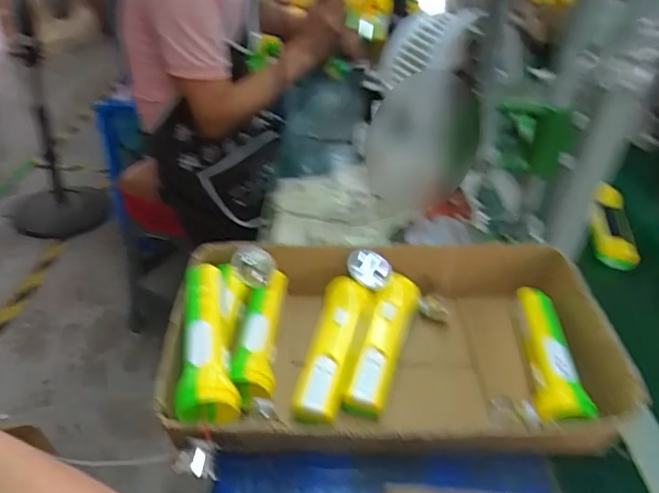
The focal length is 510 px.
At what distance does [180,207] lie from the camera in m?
1.246

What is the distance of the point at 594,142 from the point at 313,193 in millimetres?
424

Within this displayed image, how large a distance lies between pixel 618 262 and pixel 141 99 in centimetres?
100.2

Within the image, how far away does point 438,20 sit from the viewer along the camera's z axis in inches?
24.78

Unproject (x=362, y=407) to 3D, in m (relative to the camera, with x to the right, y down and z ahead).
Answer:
(0.032, 0.158, 0.497)

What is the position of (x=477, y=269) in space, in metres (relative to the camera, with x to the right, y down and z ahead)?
(0.180, 0.028, 0.615)

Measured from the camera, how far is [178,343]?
1.569ft

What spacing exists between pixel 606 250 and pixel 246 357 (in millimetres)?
596

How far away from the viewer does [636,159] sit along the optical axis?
1.224 m

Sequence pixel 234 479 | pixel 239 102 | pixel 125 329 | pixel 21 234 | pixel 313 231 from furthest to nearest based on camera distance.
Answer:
pixel 21 234
pixel 125 329
pixel 239 102
pixel 313 231
pixel 234 479

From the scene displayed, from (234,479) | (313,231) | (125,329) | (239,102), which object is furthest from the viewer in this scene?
(125,329)

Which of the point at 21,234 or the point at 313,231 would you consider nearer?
the point at 313,231

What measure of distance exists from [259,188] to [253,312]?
65.2cm

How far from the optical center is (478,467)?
47.5cm

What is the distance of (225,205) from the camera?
3.850 ft

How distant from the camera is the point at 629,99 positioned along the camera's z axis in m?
0.612

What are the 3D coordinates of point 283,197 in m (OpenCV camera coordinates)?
(-0.079, -0.085, 0.878)

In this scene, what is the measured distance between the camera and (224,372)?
450 mm

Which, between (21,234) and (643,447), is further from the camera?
(21,234)

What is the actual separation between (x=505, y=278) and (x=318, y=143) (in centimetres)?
57.5

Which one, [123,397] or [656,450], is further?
[123,397]

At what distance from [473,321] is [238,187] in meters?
0.699

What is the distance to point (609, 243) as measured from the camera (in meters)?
0.783
